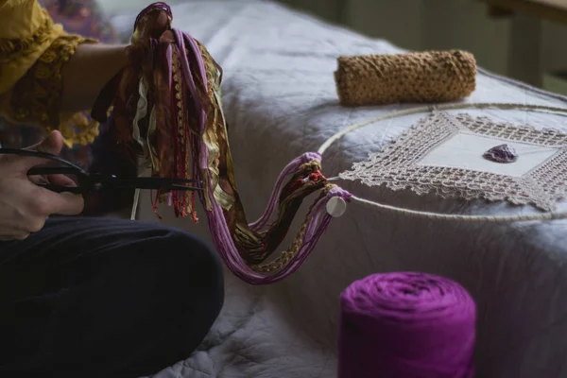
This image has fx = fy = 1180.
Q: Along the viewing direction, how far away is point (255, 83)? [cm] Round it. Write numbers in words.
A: Two hundred ten centimetres.
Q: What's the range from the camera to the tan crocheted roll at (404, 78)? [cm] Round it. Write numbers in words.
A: One hundred ninety-one centimetres.
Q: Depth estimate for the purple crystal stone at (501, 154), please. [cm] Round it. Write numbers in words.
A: One hundred sixty-three centimetres.
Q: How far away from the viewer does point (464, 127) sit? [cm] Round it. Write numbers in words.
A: One hundred seventy-eight centimetres.
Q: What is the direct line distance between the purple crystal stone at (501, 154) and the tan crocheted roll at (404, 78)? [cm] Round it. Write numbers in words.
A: Thirty-two centimetres.
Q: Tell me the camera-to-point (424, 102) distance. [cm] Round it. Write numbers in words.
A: One hundred ninety-three centimetres.
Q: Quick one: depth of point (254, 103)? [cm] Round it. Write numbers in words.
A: Two hundred one centimetres.
